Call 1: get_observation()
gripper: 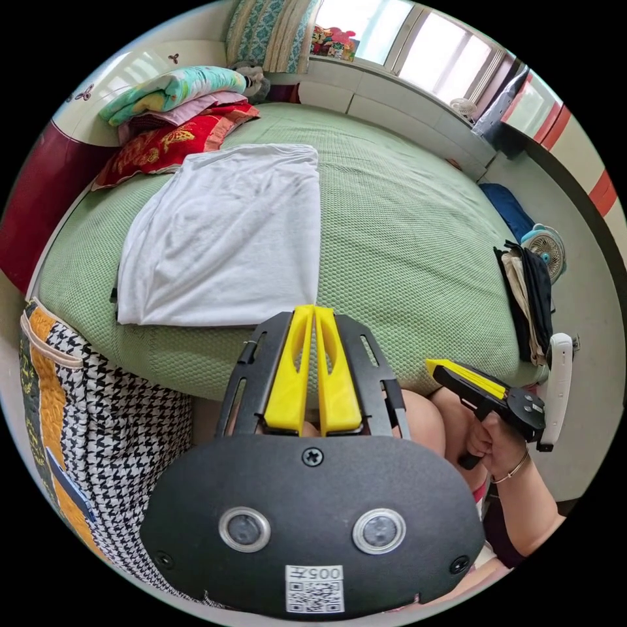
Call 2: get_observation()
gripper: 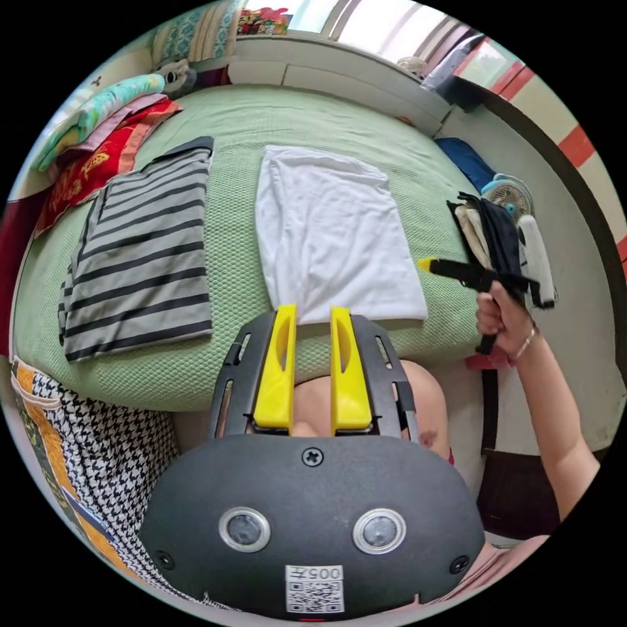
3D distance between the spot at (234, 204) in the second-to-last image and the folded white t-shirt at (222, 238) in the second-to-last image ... 66mm
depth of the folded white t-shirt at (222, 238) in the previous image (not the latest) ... 213mm
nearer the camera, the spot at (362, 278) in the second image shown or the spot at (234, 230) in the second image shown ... the spot at (234, 230) in the second image shown
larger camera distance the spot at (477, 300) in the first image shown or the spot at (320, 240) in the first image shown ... the spot at (477, 300) in the first image shown
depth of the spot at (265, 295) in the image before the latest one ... 223mm
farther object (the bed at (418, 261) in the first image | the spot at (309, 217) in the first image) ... the bed at (418, 261) in the first image
